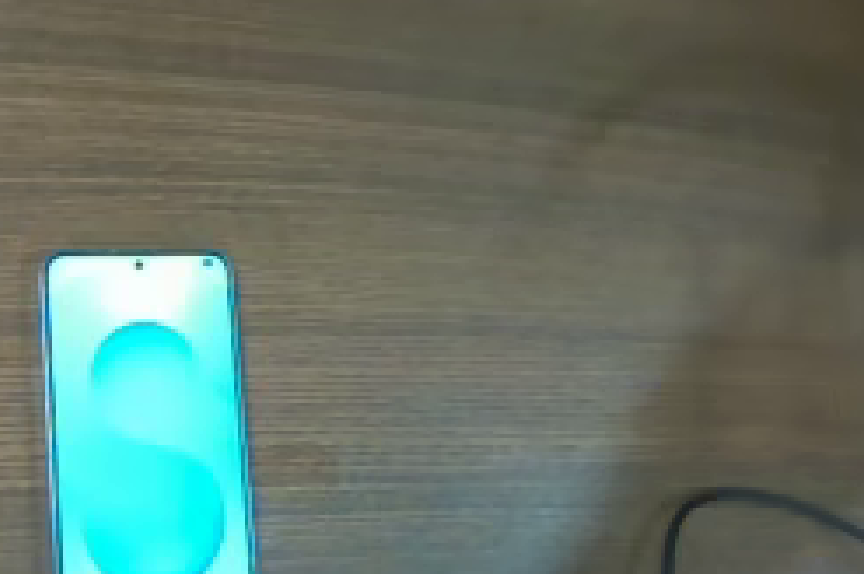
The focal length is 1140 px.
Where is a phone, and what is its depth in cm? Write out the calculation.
Location: (141, 306)
Opposite edges: (50, 467), (246, 453)
Span in the image = sqrt((246 - 50)^2 + (467 - 453)^2) = 196 px
Physical span ≈ 6.9 cm
Distance = focal length * physical span / span in the image = 1140 * 6.9 / 196 = 40.1 cm
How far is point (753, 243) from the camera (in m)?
0.528
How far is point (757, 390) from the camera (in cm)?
51.2
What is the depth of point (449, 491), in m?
0.444
